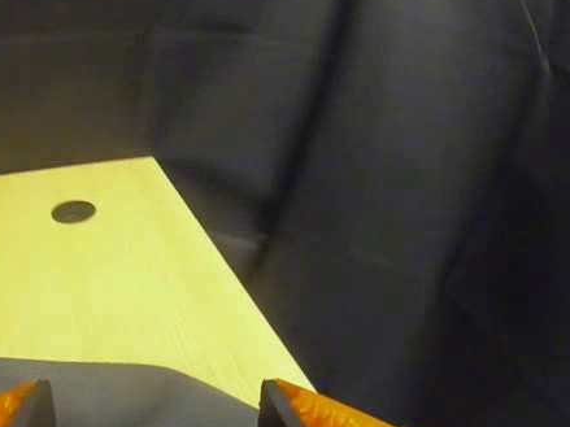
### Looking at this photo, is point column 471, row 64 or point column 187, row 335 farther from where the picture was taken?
Point column 471, row 64.

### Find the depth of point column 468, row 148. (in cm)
49 cm.

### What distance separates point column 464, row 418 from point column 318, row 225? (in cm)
43 cm.

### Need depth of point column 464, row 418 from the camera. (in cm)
53 cm.

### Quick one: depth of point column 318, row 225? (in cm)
63 cm.

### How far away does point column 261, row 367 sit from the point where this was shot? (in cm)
30 cm.

